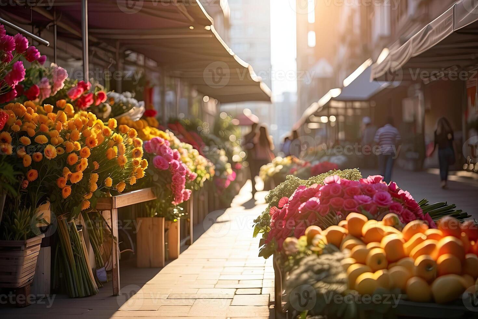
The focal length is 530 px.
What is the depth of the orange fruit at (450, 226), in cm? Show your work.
Edges: (437, 226), (460, 226)
Actual size: about 12.4 cm
Apparent size = 460 - 437 = 23 px
Distance from the camera = focal length * actual size / apparent size = 530 * 12.4 / 23 = 285.7 cm
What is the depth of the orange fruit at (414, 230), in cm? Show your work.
Edges: (403, 237), (427, 224)
Actual size: about 14.7 cm
Apparent size = sqrt((427 - 403)^2 + (237 - 224)^2) = 27 px
Distance from the camera = focal length * actual size / apparent size = 530 * 14.7 / 27 = 288.6 cm
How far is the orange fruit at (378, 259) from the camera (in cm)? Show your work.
Edges: (374, 248), (374, 271)
Actual size: about 11.8 cm
Apparent size = 271 - 248 = 23 px
Distance from the camera = focal length * actual size / apparent size = 530 * 11.8 / 23 = 271.9 cm
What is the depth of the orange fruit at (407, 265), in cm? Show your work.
Edges: (395, 263), (413, 273)
Actual size: about 10.2 cm
Apparent size = sqrt((413 - 395)^2 + (273 - 263)^2) = 21 px
Distance from the camera = focal length * actual size / apparent size = 530 * 10.2 / 21 = 257.4 cm
